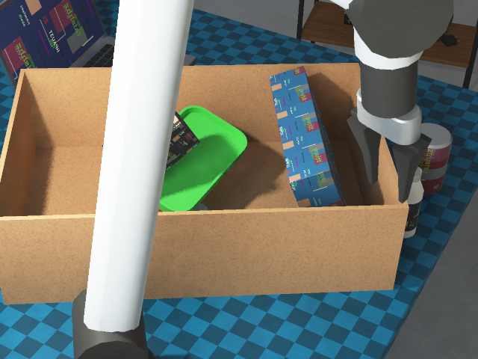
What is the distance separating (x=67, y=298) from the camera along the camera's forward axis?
1.308 meters

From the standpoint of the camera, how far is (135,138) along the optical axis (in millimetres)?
896

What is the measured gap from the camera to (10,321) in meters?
1.281

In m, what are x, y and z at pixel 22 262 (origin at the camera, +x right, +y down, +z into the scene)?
(-0.315, 0.121, 1.255)

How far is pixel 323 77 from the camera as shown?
1.559 metres

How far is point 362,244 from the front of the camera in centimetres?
128.3

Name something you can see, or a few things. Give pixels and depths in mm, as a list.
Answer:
- box (305, 142): 1346 mm

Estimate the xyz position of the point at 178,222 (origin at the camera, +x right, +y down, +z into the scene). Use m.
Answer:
(-0.087, 0.061, 1.228)

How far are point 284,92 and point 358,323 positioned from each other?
1.361 feet

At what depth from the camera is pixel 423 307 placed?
2408 mm

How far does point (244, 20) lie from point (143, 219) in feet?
9.162

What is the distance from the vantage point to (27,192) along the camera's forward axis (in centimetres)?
149.5

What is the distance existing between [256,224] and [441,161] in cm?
41.7

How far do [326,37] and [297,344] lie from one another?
6.137 ft

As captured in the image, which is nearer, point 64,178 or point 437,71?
point 64,178

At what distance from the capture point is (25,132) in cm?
149.0

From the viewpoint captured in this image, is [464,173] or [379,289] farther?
[464,173]
